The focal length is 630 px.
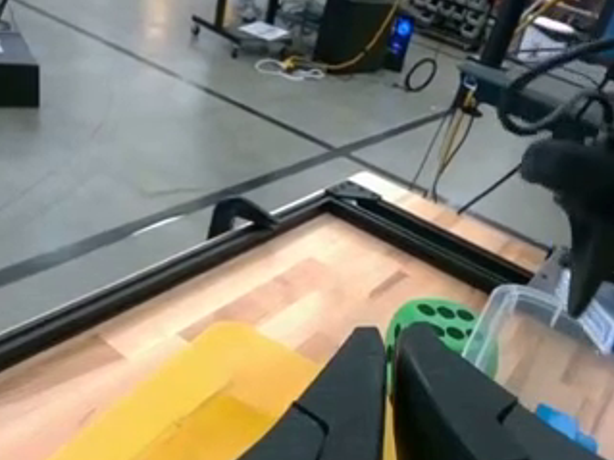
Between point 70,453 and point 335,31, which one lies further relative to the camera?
point 335,31

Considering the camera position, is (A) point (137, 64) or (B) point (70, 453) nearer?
(B) point (70, 453)

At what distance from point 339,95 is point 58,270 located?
286.1 cm

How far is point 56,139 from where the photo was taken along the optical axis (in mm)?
2961

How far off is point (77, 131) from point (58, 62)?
1.007 metres

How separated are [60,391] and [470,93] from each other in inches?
41.69

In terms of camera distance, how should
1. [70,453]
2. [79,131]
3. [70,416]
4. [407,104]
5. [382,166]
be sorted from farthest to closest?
[407,104] → [382,166] → [79,131] → [70,416] → [70,453]

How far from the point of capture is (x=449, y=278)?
2.574ft

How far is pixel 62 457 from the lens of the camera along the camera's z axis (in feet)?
1.322

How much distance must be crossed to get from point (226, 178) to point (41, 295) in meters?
1.179

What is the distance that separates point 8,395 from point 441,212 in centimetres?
64.1

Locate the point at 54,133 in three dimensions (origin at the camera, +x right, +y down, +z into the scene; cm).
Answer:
(-119.4, -45.6, 299.7)

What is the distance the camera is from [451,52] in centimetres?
601.7

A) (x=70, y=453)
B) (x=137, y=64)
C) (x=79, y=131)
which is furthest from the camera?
(x=137, y=64)

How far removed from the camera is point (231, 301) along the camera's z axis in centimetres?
64.2

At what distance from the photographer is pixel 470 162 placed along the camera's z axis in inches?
142.03

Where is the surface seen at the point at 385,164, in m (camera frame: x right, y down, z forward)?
(0.454, -0.374, 3.569)

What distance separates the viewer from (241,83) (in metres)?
4.285

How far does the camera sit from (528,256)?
0.873 meters

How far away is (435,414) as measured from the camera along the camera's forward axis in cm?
7.2

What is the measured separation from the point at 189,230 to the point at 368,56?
3197 mm

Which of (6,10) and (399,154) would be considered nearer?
(399,154)

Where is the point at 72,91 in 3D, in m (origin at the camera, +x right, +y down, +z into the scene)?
(-1.295, -0.765, 3.490)
